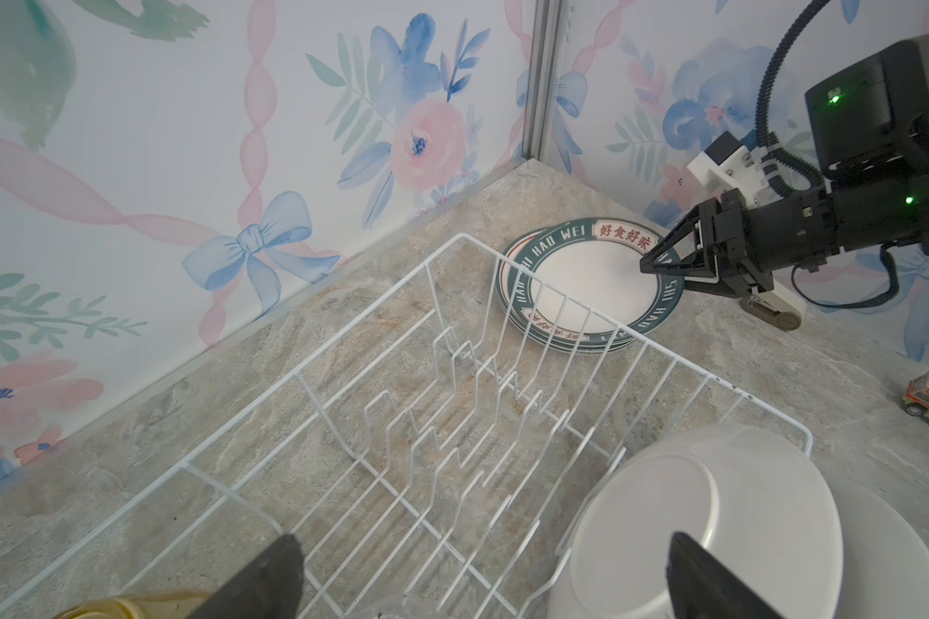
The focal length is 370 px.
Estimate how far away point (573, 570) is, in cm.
25.6
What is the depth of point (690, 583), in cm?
8.3
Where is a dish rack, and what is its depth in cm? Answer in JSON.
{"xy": [432, 447], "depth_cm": 36.8}
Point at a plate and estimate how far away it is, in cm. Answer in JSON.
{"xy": [726, 484], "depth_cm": 20.7}
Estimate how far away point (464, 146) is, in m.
0.597
